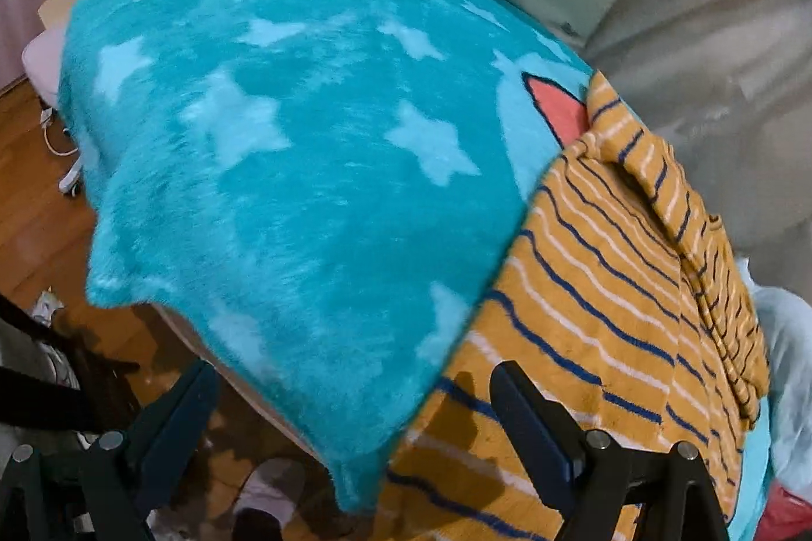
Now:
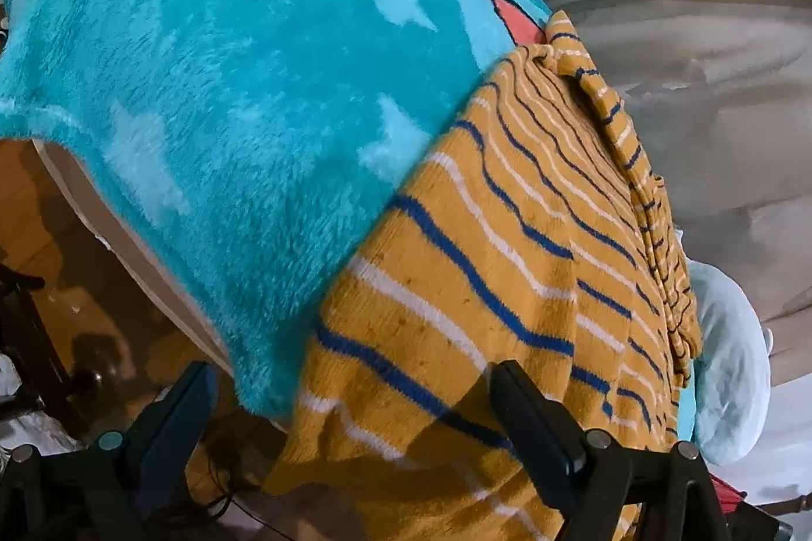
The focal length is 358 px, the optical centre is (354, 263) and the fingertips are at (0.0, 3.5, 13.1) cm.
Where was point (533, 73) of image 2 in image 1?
[576, 175]
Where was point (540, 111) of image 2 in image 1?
[583, 224]
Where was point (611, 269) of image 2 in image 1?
[648, 376]
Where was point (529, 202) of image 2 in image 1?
[564, 335]
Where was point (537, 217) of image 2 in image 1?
[572, 347]
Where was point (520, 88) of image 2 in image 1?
[563, 205]
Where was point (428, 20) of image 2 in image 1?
[471, 163]
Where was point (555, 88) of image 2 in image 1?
[600, 180]
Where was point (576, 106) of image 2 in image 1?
[624, 188]
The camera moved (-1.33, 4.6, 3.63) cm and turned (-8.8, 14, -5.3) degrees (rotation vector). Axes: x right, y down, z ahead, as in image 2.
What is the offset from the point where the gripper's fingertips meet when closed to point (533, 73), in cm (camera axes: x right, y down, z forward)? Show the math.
Match in image 1: (576, 175)
Lens distortion: too large to triangulate
Depth by eye ≈ 19.4 cm
Right of the camera ≈ 12.0 cm
Down from the camera ≈ -12.8 cm
From the fingertips = (right, down, depth) - fingertips = (12.0, -12.8, 19.4) - (0.0, 3.5, 13.1) = (12.0, -16.3, 6.3) cm
Between the fingers? no
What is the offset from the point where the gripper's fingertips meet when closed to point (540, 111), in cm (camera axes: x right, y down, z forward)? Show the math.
Match in image 1: (583, 224)
Lens distortion: too large to triangulate
Depth by eye ≈ 17.6 cm
Right of the camera ≈ 10.9 cm
Down from the camera ≈ -8.9 cm
From the fingertips = (right, down, depth) - fingertips = (10.9, -8.9, 17.6) - (0.0, 3.5, 13.1) = (10.9, -12.4, 4.5) cm
Between the fingers? no
